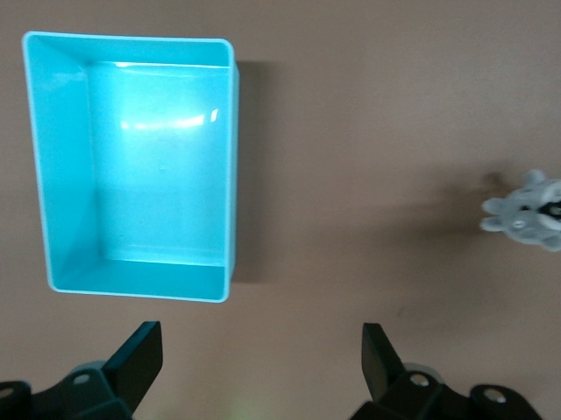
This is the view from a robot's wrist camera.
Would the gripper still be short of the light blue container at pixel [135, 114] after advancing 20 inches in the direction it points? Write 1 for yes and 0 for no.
0
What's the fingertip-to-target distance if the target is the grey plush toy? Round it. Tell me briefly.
About 15 inches.
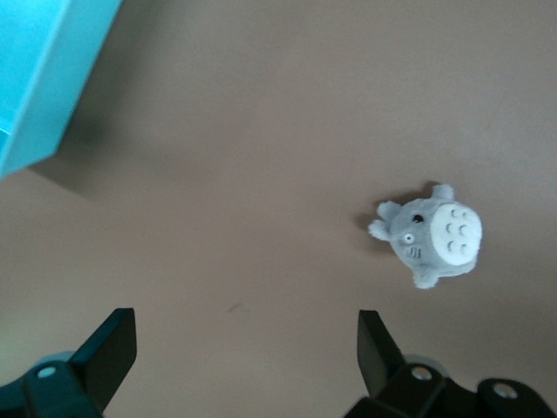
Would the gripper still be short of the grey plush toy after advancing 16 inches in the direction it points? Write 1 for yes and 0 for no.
0
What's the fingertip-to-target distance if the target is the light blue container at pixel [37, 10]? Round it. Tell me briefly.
About 16 inches.
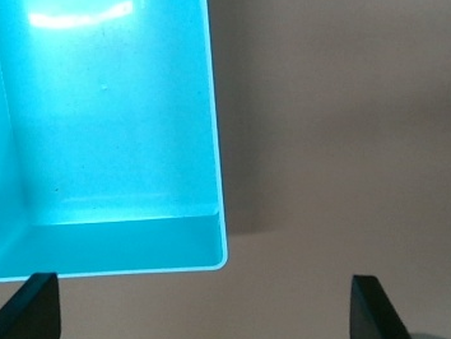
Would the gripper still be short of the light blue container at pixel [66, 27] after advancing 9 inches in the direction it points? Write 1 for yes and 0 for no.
1
